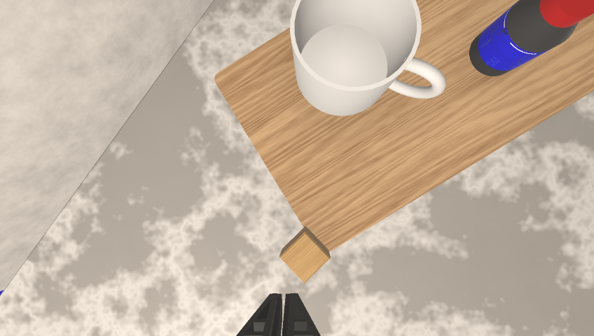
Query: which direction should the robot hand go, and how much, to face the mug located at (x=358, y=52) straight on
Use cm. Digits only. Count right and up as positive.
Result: [6.3, 16.4]
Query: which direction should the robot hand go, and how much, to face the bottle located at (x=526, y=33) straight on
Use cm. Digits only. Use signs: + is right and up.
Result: [17.0, 15.5]
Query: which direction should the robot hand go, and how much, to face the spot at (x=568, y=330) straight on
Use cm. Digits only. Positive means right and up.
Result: [25.0, -9.0]
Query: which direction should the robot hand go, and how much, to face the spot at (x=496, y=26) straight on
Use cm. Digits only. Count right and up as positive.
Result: [16.5, 17.1]
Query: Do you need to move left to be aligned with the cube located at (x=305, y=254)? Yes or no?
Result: No
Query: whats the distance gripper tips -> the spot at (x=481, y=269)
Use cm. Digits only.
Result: 23.0
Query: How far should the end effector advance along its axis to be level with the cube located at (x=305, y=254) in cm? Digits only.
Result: 12.1
